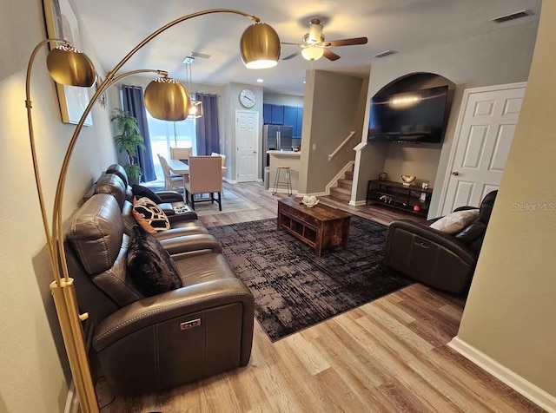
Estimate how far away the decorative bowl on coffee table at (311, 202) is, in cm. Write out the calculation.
Endpoints: (301, 201), (319, 201)
Real span ≈ 23.5 cm
Span in the image = 319 − 301 = 18 px
Focal length ≈ 250 px
Distance = focal length × real span / span in the image = 250 × 23.5 / 18 = 326.4 cm
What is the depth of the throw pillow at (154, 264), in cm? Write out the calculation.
Endpoints: (133, 225), (172, 290)
Real span ≈ 39.8 cm
Span in the image = √((172 − 133)² + (290 − 225)²) = 76 px
Distance = focal length × real span / span in the image = 250 × 39.8 / 76 = 130.9 cm
